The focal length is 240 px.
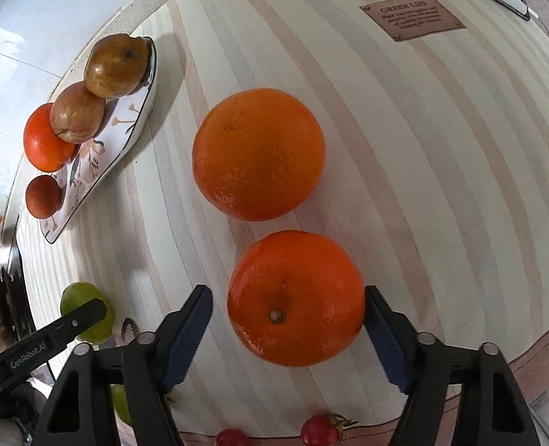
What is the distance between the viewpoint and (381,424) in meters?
0.110

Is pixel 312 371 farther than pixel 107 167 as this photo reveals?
No

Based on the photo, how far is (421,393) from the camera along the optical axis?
4.4cm

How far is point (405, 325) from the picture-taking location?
7.4 cm

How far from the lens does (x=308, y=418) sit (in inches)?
5.00

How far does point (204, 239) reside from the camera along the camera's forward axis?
0.510 feet

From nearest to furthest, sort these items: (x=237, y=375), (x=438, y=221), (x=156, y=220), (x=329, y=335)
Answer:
(x=329, y=335)
(x=438, y=221)
(x=237, y=375)
(x=156, y=220)

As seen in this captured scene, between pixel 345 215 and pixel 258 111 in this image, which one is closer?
pixel 258 111

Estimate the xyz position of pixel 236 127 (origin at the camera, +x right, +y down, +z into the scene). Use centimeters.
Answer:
(-1.6, -3.9, 9.4)

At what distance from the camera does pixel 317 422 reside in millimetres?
113

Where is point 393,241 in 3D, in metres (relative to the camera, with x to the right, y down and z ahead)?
(0.063, 0.010, 0.118)

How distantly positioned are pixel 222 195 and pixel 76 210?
0.180 meters

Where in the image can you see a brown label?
(412, 17)

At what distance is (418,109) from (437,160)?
0.109 ft

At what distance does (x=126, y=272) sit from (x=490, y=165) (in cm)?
27.9

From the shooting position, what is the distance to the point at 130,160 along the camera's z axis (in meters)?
0.187

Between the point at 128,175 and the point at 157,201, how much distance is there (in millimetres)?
50

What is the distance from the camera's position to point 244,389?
0.468 ft
